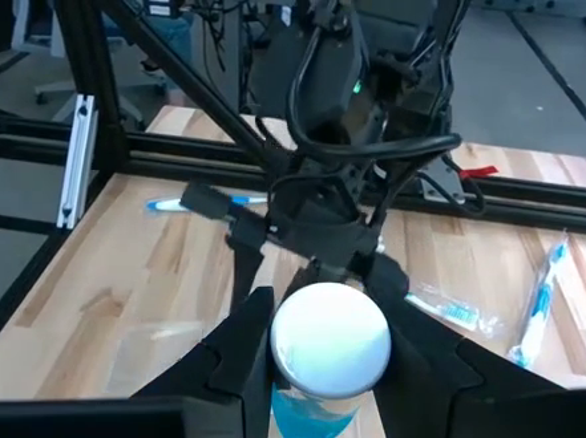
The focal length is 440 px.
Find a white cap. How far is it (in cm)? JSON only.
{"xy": [330, 337], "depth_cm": 8.0}
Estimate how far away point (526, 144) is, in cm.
226.8
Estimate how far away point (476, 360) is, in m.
0.07
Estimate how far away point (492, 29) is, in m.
3.57
